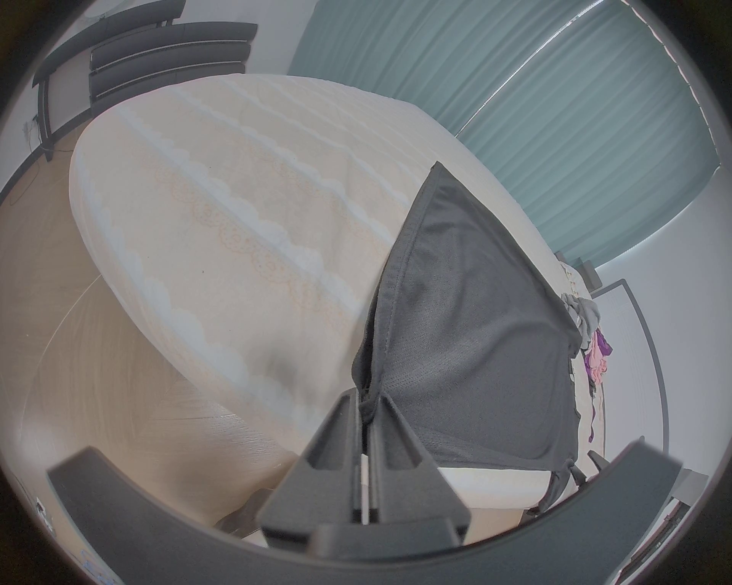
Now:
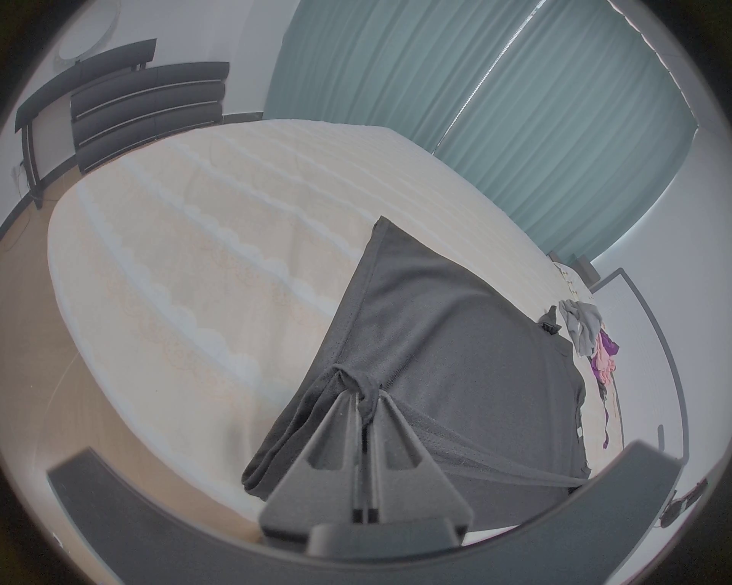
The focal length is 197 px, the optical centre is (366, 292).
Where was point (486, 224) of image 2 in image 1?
[503, 207]
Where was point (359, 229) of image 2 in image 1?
[400, 177]
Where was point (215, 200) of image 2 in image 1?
[270, 127]
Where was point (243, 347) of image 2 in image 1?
[305, 242]
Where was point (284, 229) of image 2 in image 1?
[337, 161]
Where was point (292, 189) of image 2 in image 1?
[339, 134]
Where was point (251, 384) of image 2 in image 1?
[310, 275]
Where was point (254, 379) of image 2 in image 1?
[314, 271]
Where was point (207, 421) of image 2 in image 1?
[259, 306]
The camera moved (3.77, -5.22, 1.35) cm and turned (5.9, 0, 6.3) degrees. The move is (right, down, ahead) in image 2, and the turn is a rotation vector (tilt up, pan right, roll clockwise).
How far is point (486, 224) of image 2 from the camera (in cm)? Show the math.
Same point in image 1: (503, 207)
Lens distortion: too large to triangulate
Estimated depth ~ 57.4 cm
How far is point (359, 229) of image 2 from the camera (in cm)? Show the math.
Same point in image 1: (400, 177)
Lens distortion: too large to triangulate
Estimated depth ~ 23.8 cm
